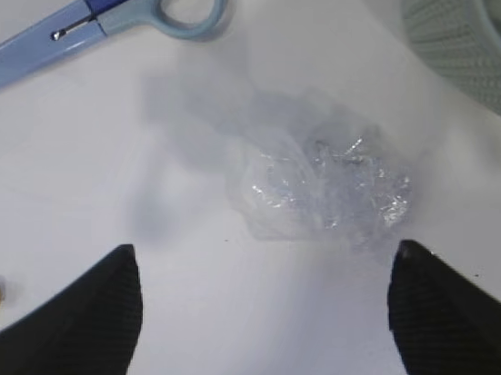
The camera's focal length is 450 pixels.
Prompt: whats the distance gripper tips -> the basket at x=485, y=43
In cm, please. Number only.
Response: 8.1

